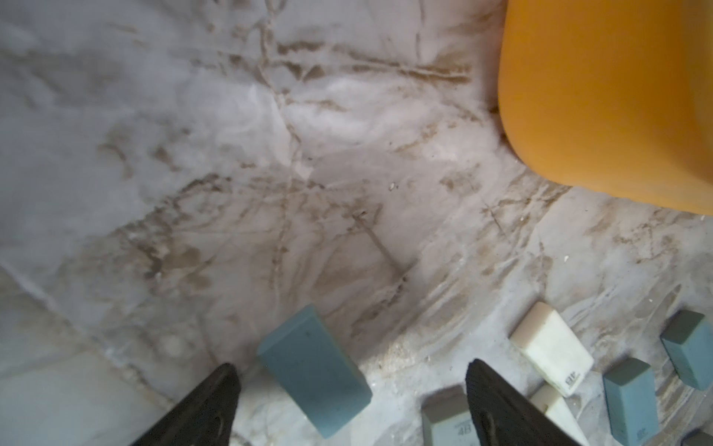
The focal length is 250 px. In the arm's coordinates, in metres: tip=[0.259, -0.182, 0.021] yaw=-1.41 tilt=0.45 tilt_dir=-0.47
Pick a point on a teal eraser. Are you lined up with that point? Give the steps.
Teal eraser: at (313, 367)
Where the gripper would land: (351, 371)
Error right in the image ≈ -0.015 m
Error up in the image ≈ 0.003 m
Image right, in the arm's axes = (cos(yaw), sin(yaw)) = (cos(-1.41), sin(-1.41)) = (0.160, -0.987)
Image up, in the arm's axes = (-sin(yaw), cos(yaw)) = (0.987, 0.160)
Move = error right × image right + error up × image up = -0.015 × (0.160, -0.987) + 0.003 × (0.987, 0.160) = (0.001, 0.015) m
Target = tip + move = (0.259, -0.182) + (0.001, 0.015) = (0.260, -0.167) m
Length of the move = √(0.001² + 0.015²) = 0.015 m
Lined up (within 0.02 m)? 0.015 < 0.02, so yes
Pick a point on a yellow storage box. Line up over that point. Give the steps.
Yellow storage box: at (617, 96)
Where the gripper would land: (351, 371)
Error right in the image ≈ 0.061 m
Error up in the image ≈ 0.085 m
Image right, in the arm's axes = (cos(yaw), sin(yaw)) = (cos(-1.41), sin(-1.41)) = (0.160, -0.987)
Image up, in the arm's axes = (-sin(yaw), cos(yaw)) = (0.987, 0.160)
Move = error right × image right + error up × image up = 0.061 × (0.160, -0.987) + 0.085 × (0.987, 0.160) = (0.094, -0.047) m
Target = tip + move = (0.259, -0.182) + (0.094, -0.047) = (0.353, -0.229) m
Length of the move = √(0.094² + (-0.047)²) = 0.105 m
Lined up before the move (within 0.02 m)? 0.105 ≥ 0.02, so no
